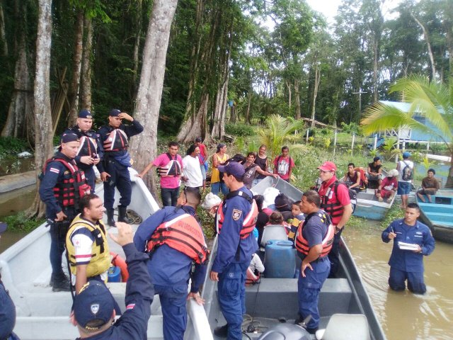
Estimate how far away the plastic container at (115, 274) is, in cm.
334.2
